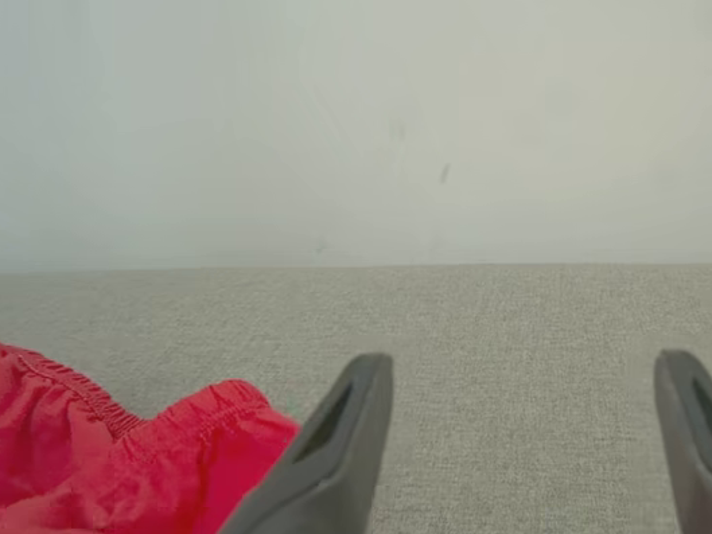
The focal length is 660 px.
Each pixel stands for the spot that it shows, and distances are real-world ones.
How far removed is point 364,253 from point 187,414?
0.355 meters

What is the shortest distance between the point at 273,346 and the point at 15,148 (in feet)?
1.284

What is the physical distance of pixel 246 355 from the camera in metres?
0.343

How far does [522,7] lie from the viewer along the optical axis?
1.503 feet

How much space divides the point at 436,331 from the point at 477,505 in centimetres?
11.4

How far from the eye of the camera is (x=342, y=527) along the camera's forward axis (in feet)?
0.277

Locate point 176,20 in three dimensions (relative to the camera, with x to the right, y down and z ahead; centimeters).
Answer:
(-12.4, -17.8, 53.7)

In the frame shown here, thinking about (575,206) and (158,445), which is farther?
(575,206)

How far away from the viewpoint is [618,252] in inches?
20.79

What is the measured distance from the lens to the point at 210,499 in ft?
0.802

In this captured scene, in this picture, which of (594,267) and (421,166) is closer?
(594,267)

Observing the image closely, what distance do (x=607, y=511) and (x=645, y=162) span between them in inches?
13.60

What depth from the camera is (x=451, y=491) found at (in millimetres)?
239

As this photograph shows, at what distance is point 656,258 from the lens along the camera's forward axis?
52.0 cm

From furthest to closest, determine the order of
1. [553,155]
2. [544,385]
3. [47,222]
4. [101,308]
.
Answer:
[47,222]
[553,155]
[101,308]
[544,385]

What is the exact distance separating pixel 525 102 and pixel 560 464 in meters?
0.324

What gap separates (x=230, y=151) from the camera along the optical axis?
0.579 meters

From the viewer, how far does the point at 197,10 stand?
0.528 m

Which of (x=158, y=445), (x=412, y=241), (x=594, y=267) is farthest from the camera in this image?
(x=412, y=241)

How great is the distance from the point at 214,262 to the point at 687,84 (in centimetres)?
42.8

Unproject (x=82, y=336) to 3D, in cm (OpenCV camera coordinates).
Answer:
(-13.6, 3.7, 38.7)

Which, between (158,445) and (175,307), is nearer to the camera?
(158,445)

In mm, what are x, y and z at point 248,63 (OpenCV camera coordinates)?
(-76, -150, 538)
